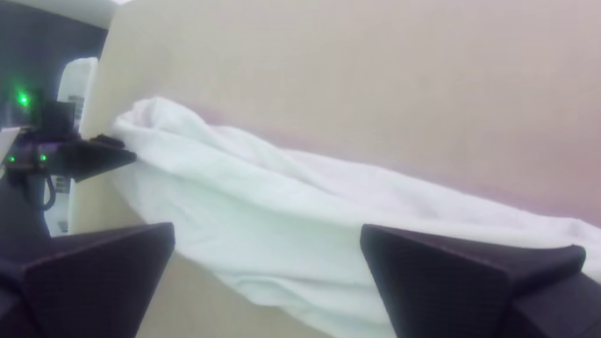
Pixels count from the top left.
Prompt: the spot at (439, 167) or the spot at (273, 215) nearer to camera
Response: the spot at (439, 167)

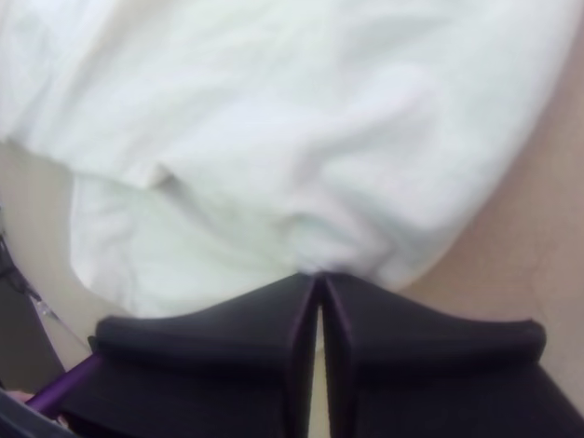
Prompt: the spot at (97, 116) or the spot at (528, 389) nearer to camera
Response: the spot at (528, 389)

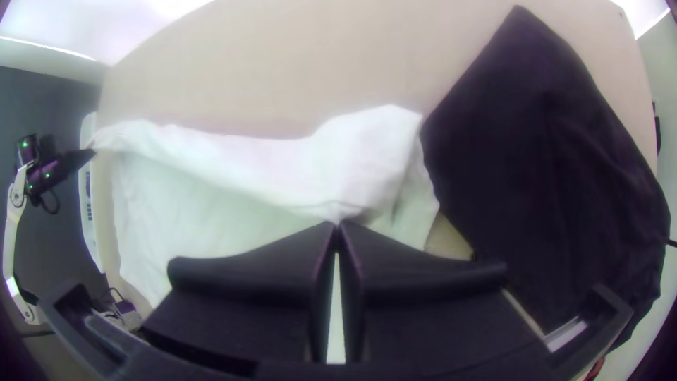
Prompt: the spot at (266, 305) or the spot at (146, 239) nearer to camera
Response: the spot at (266, 305)

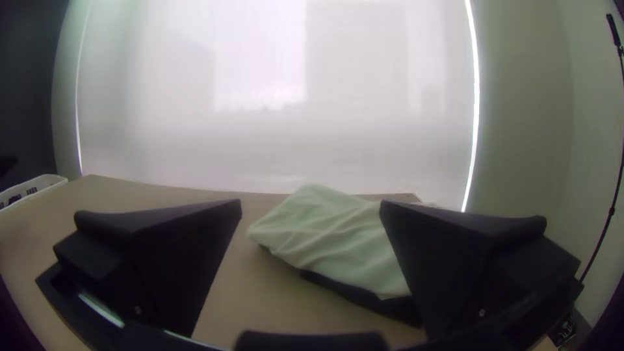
Prompt: the spot at (432, 154) or the spot at (231, 307) nearer to camera
Response: the spot at (231, 307)

